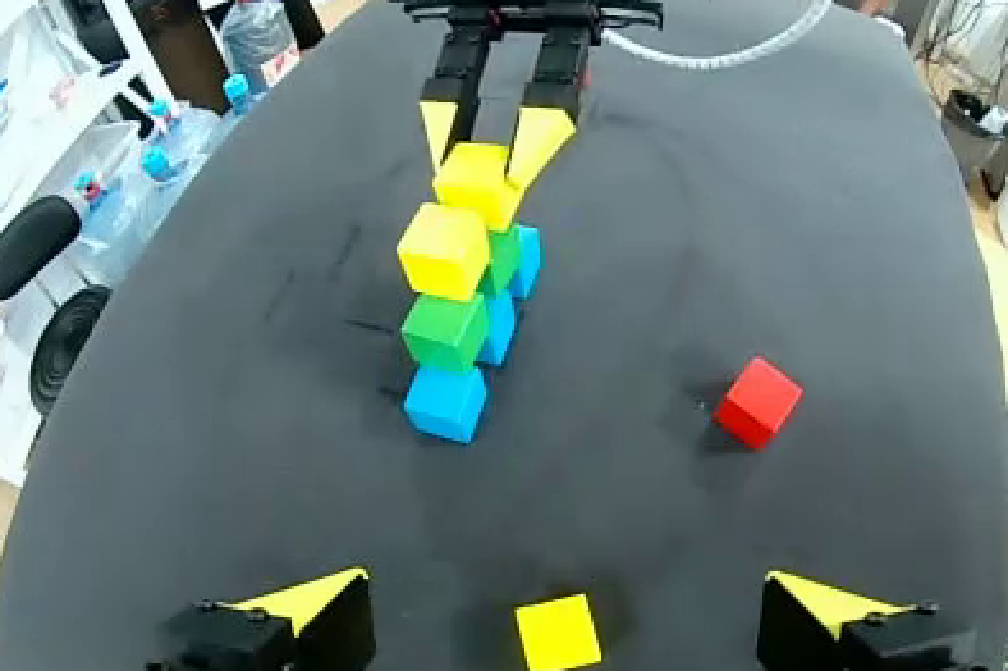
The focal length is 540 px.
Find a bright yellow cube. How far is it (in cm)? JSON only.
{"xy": [469, 180], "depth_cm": 22.7}
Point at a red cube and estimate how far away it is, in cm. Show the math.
Location: (763, 395)
Endpoints: (734, 435), (782, 372)
Size in pixels = √((782 − 734)² + (435 − 372)²) = 79 px
True size ≈ 4.1 cm
Depth = focal length × true size ÷ size in pixels = 540 × 4.1 ÷ 79 = 28.0 cm
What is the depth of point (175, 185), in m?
0.921
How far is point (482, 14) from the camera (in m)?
0.223
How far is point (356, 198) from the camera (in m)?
0.359
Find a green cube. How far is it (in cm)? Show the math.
Location: (446, 331)
Endpoints: (445, 298), (445, 370)
Size in pixels = 370 − 298 = 72 px
True size ≈ 3.3 cm
Depth = focal length × true size ÷ size in pixels = 540 × 3.3 ÷ 72 = 24.8 cm
